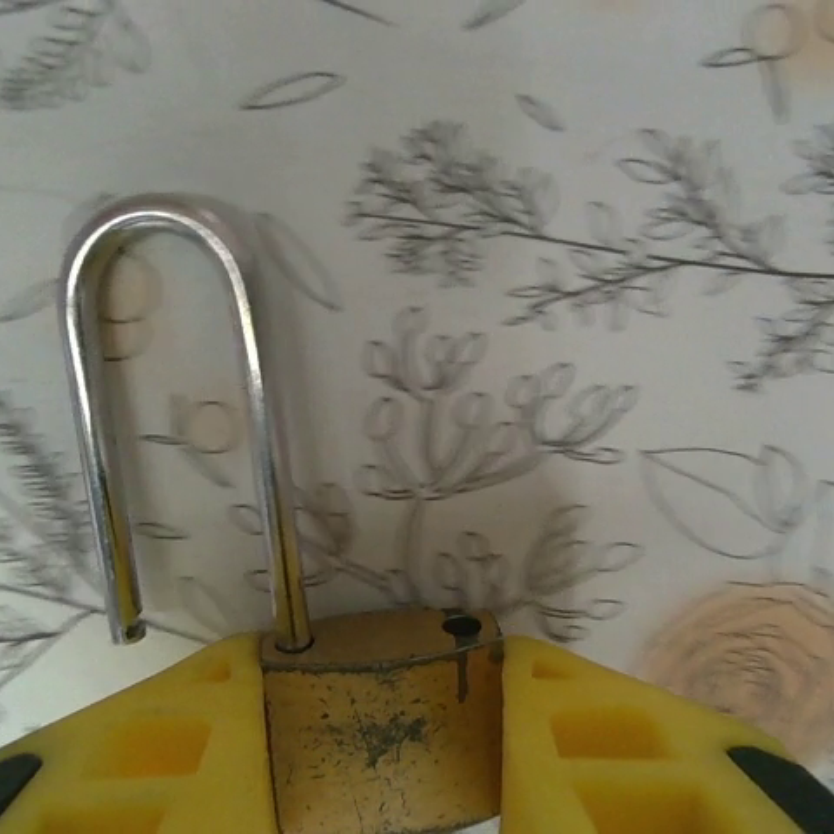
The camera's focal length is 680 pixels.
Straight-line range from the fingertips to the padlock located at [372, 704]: 14 mm.
